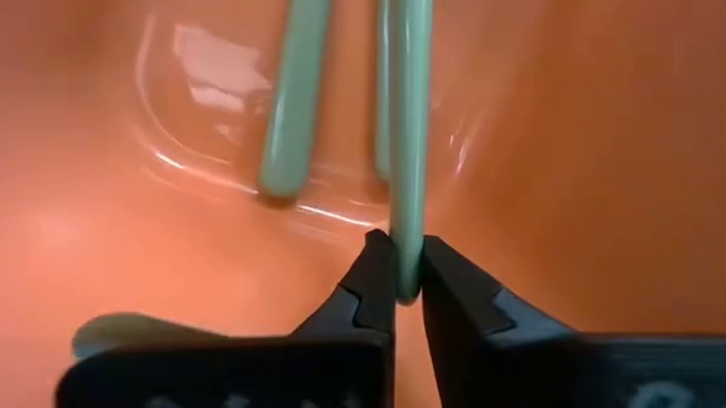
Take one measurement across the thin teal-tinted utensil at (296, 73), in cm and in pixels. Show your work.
True span ≈ 1.6 cm
Edges: (281, 71), (319, 77)
Span in pixels = √((319 - 281)² + (77 - 71)²) = 38 px
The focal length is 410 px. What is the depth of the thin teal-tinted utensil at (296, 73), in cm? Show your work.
Depth = focal length × true span / span in pixels = 410 × 1.6 / 38 = 17.3 cm
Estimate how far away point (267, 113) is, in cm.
17.7
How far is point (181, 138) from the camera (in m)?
0.178
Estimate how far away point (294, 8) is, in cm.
16.3
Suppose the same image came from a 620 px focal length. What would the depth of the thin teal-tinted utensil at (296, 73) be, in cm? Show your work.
Depth = focal length × true span / span in pixels = 620 × 1.6 / 38 = 26.1 cm
